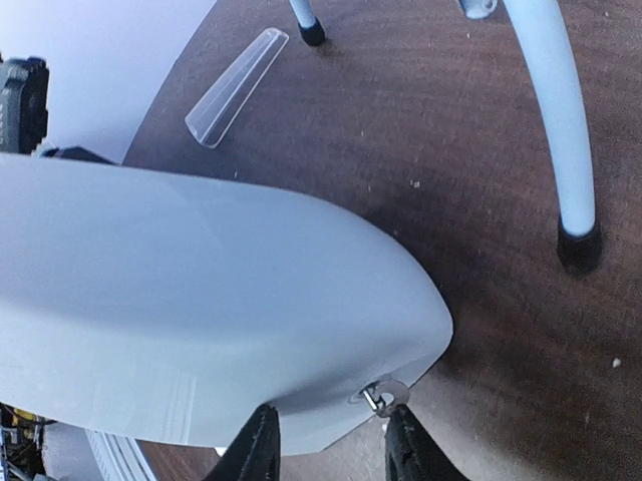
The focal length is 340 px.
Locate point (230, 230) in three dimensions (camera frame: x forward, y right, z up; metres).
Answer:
(0.090, -0.026, 0.002)

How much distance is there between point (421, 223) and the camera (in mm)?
167

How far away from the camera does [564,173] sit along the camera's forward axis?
86 millimetres

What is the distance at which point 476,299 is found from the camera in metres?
0.140

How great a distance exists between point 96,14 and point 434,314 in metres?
0.675

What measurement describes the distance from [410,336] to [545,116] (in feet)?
0.250

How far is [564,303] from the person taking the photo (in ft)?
0.381

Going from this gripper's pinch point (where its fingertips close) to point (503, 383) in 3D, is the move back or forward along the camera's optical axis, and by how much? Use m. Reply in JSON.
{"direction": "forward", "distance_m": 0.030}

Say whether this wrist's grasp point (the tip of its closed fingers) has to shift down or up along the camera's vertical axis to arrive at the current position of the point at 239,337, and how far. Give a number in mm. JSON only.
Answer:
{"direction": "up", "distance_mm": 33}

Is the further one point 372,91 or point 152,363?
point 372,91

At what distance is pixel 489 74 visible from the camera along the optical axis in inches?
6.45

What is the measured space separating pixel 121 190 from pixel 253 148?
0.195 meters

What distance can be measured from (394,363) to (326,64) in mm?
232

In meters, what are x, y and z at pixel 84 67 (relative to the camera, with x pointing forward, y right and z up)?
(0.435, -0.418, 0.296)

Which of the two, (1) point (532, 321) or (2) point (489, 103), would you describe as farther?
(2) point (489, 103)

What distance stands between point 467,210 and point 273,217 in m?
0.099

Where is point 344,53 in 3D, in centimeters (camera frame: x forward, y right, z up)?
(24.0, 1.5, 14.5)

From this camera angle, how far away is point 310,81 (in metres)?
0.254

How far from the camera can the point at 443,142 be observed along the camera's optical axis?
0.171 meters

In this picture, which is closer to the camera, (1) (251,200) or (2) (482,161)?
(1) (251,200)

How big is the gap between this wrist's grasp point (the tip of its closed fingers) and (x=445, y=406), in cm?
6.9

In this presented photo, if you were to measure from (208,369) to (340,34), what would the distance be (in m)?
0.273

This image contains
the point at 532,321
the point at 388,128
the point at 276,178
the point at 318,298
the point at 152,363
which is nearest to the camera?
the point at 152,363

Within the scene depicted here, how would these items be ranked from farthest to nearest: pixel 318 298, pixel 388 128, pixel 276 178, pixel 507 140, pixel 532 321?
pixel 276 178
pixel 388 128
pixel 507 140
pixel 532 321
pixel 318 298

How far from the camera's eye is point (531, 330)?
12.2 cm

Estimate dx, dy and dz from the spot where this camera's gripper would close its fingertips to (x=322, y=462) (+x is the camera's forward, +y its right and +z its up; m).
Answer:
(0.065, -0.003, -0.067)

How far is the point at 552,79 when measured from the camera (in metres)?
0.066
